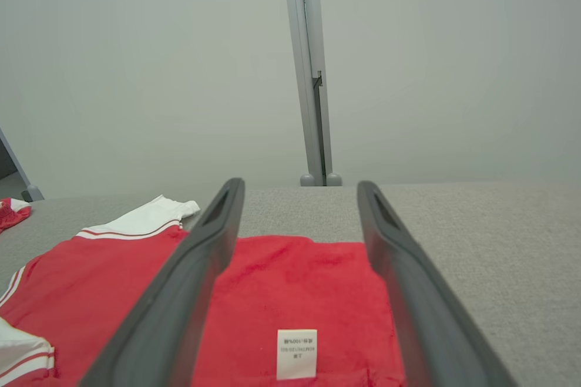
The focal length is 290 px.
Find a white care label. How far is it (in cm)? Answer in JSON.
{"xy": [296, 340], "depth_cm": 18.0}
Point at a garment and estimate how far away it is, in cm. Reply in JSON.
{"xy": [296, 283], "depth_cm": 26.3}
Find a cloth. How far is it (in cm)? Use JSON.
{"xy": [6, 214], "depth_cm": 46.1}
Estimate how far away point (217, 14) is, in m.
0.615
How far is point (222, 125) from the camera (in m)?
0.732
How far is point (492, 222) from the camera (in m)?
0.322
